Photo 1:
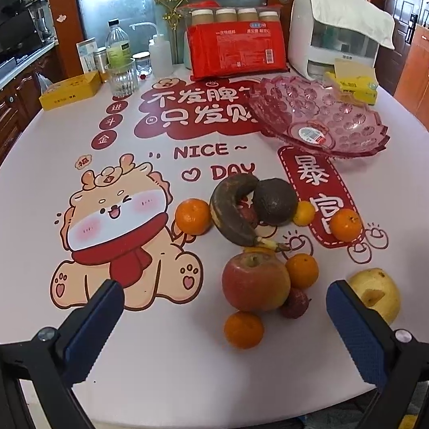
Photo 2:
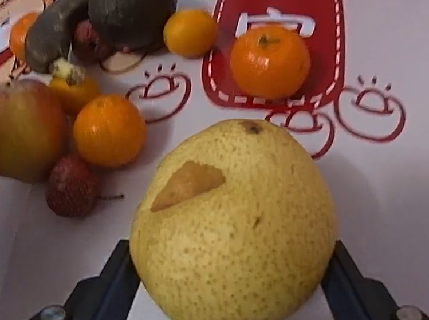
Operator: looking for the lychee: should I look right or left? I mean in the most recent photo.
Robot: left
